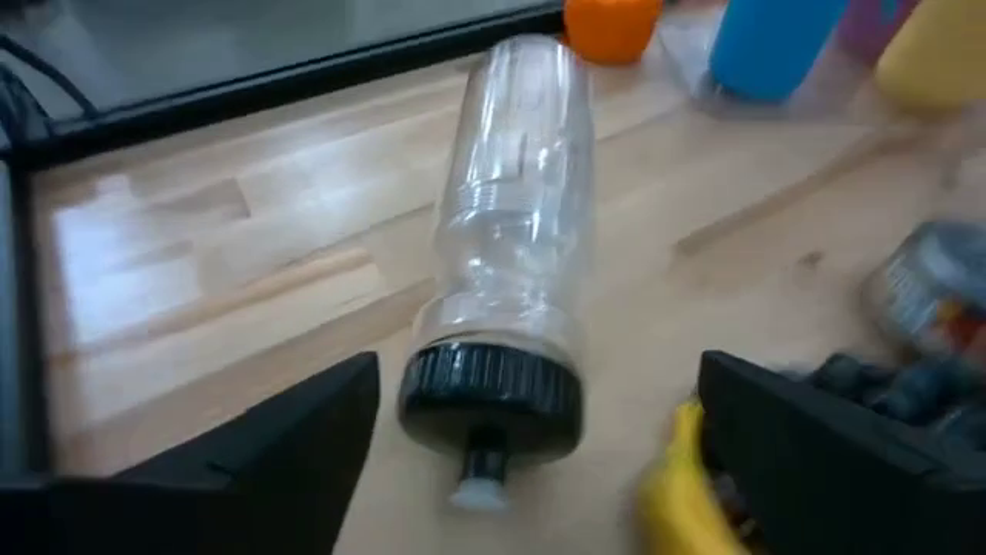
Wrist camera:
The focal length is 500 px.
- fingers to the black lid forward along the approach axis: 0.023 metres
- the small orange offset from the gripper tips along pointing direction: 0.320 metres
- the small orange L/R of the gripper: right
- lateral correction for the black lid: left
